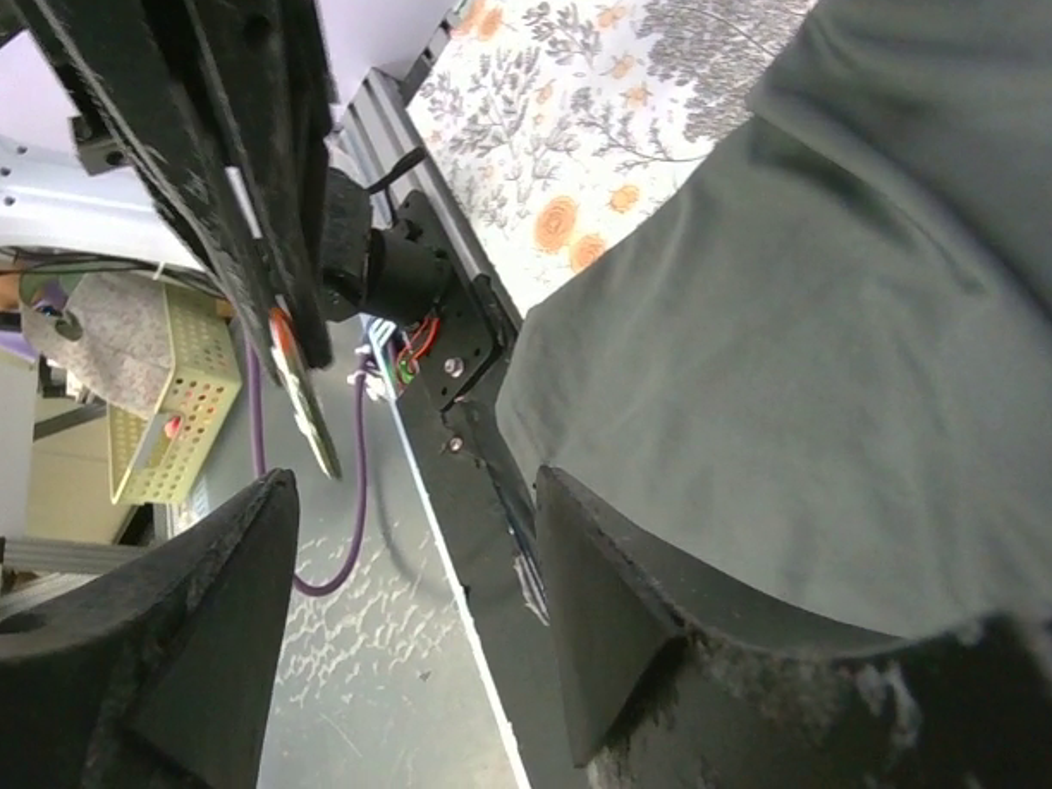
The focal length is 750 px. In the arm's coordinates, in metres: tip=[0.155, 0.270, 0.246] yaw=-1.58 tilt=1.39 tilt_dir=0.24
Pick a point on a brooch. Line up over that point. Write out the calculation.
Brooch: pixel (301, 394)
Where the gripper would land: (909, 572)
Offset right in the image ≈ -0.039 m
Offset up in the image ≈ 0.029 m
Image right, in the arm's axes = (cos(yaw), sin(yaw)) = (cos(-1.58), sin(-1.58)) = (-0.009, -1.000)
Image up, in the arm's axes = (-sin(yaw), cos(yaw)) = (1.000, -0.009)
Move = offset right × image right + offset up × image up = -0.039 × (-0.009, -1.000) + 0.029 × (1.000, -0.009) = (0.029, 0.039) m
Target = tip + move = (0.155, 0.270) + (0.029, 0.039) = (0.184, 0.309) m
Length of the move = √(0.029² + 0.039²) = 0.049 m
Lined up before moving (within 0.02 m)? 0.049 ≥ 0.02, so no
